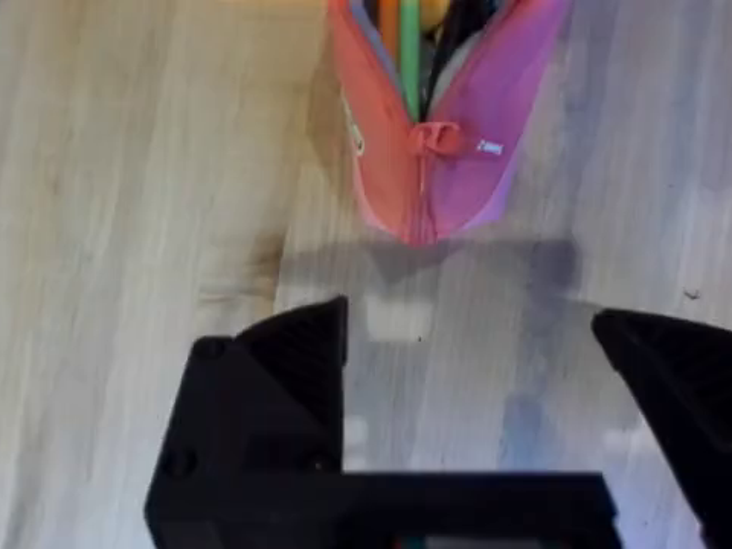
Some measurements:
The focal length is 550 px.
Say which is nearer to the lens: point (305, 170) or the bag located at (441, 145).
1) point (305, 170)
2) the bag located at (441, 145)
2) the bag located at (441, 145)
